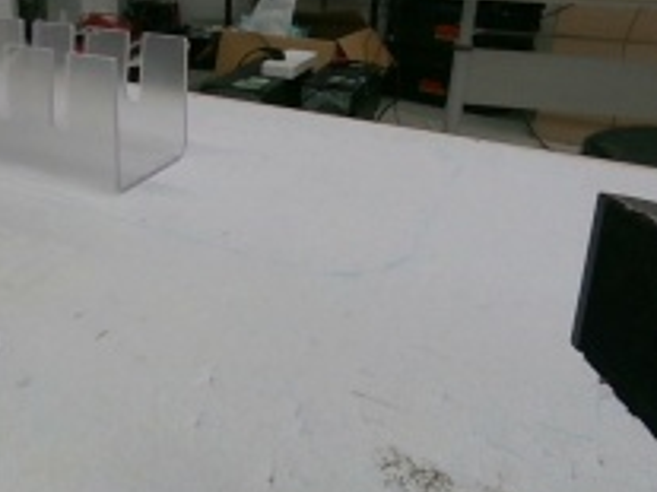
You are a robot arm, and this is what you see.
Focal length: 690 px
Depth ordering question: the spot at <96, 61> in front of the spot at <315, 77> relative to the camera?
Yes
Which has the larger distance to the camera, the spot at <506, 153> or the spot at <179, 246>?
The spot at <506, 153>
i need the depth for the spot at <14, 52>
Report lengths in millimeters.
312 millimeters
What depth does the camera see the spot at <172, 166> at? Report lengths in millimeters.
360 millimeters
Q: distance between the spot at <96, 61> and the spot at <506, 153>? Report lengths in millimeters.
240 millimeters
